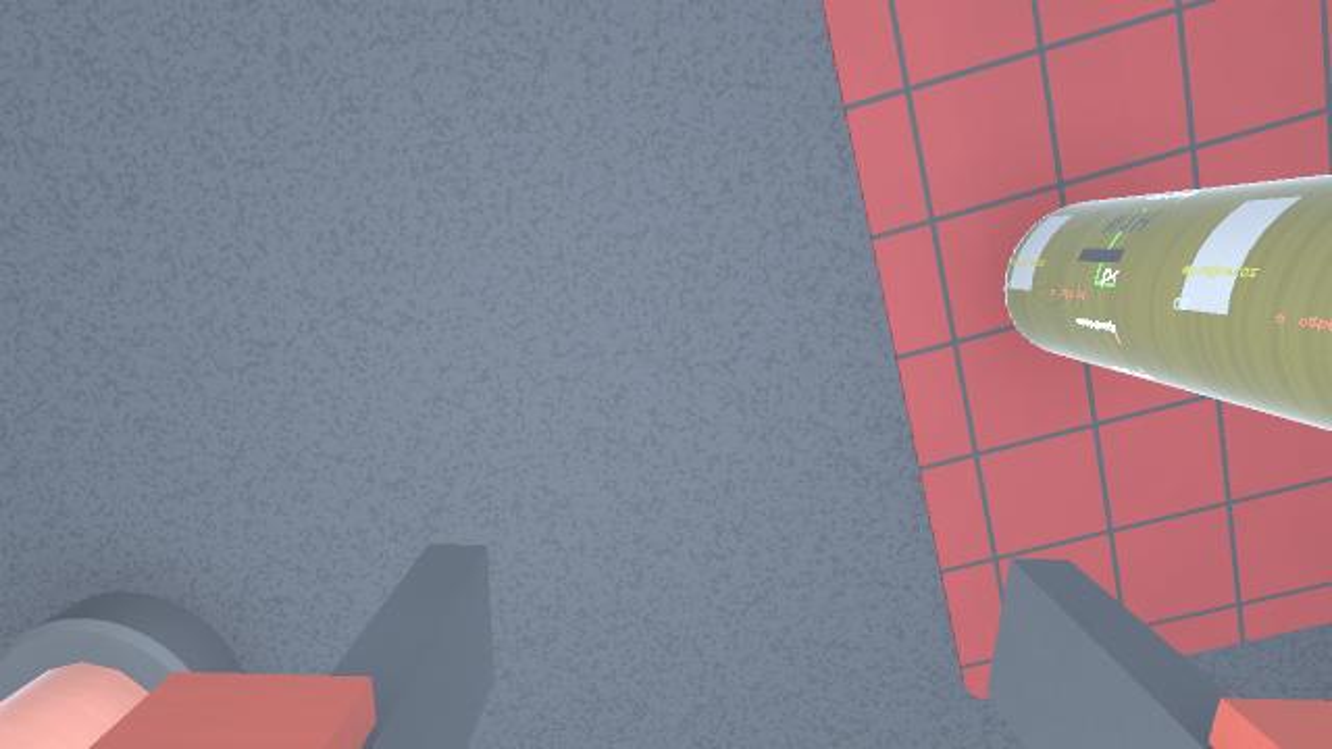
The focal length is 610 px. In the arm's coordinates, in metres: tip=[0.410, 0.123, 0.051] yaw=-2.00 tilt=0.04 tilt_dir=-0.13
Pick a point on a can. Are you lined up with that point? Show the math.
Can: at (1191, 292)
Going straight down, the gripper lands at: (704, 400)
Offset right in the image ≈ 0.103 m
Offset up in the image ≈ 0.049 m
Image right, in the arm's axes = (cos(yaw), sin(yaw)) = (cos(-2.00), sin(-2.00)) = (-0.416, -0.909)
Image up, in the arm's axes = (-sin(yaw), cos(yaw)) = (0.909, -0.416)
Move = offset right · image right + offset up · image up = 0.103 · (-0.416, -0.909) + 0.049 · (0.909, -0.416) = (0.002, -0.114) m
Goal = tip + move = (0.410, 0.123) + (0.002, -0.114) = (0.412, 0.009) m
Distance to move = √(0.002² + (-0.114)²) = 0.114 m
Lined up (within 0.02 m)? 0.114 ≥ 0.02, so no
